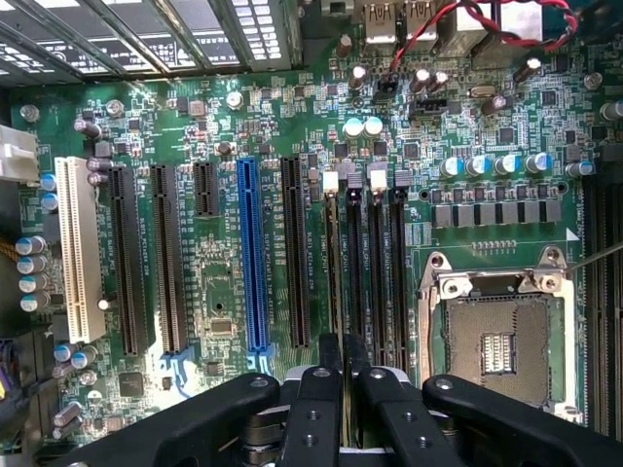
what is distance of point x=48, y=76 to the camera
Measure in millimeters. That's 177mm.
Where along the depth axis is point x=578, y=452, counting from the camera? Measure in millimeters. I'd estimate 72mm.
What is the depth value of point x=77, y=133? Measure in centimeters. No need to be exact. Roughly 19cm.
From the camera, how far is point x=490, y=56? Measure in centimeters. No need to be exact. Point x=490, y=56 sits about 18cm away.
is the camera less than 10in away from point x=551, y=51 yes
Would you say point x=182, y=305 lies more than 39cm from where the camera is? no
